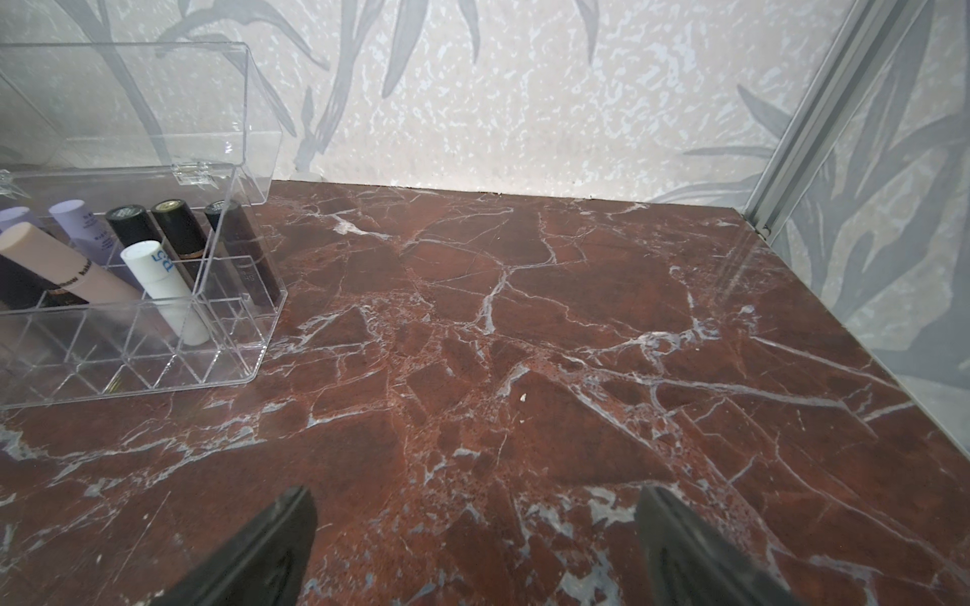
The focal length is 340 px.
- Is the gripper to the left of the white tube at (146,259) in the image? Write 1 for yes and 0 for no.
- 0
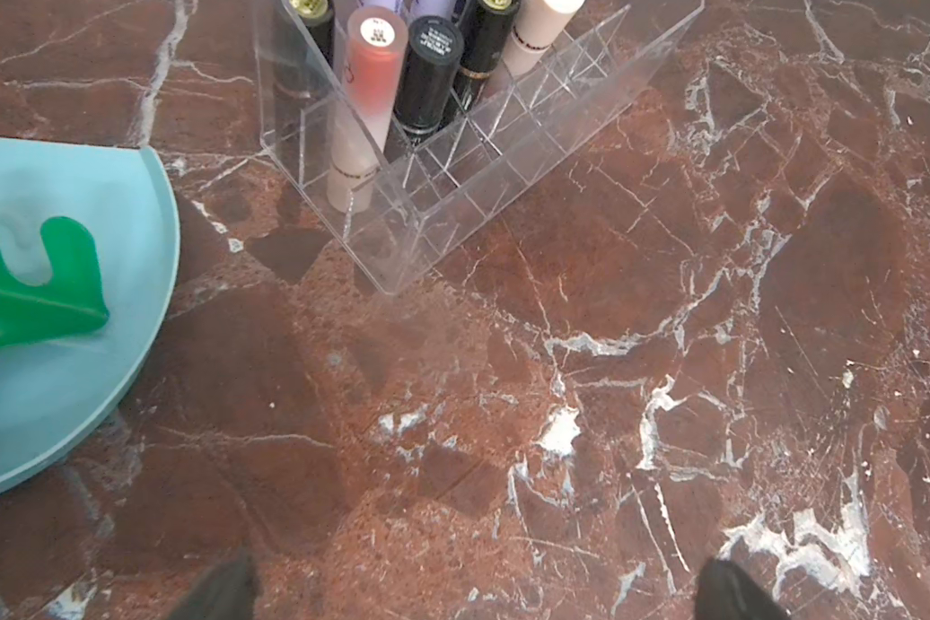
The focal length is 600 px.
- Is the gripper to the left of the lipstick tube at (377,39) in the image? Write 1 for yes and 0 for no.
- 0
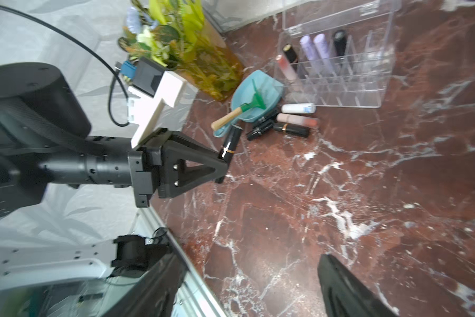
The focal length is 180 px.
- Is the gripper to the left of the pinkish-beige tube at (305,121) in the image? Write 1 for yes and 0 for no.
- 1
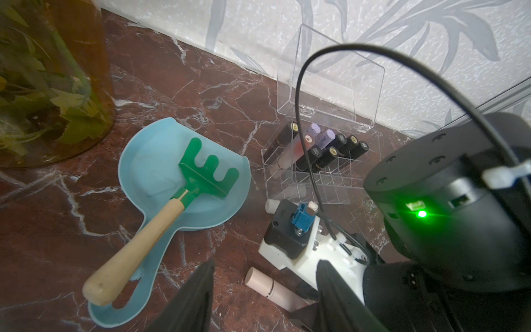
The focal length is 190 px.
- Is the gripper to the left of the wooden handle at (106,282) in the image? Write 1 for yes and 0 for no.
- 0
